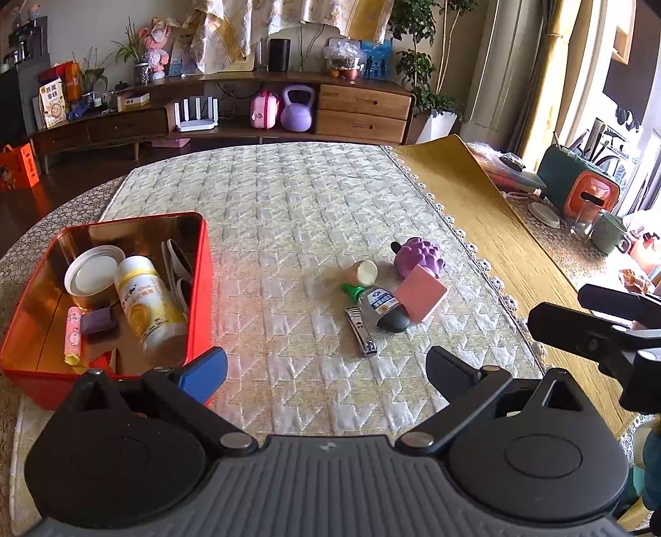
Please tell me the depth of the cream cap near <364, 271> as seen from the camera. around 30.6 cm
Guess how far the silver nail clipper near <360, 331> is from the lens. around 27.2 cm
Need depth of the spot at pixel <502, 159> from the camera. around 57.7 cm
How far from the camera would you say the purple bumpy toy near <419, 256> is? around 30.4 cm
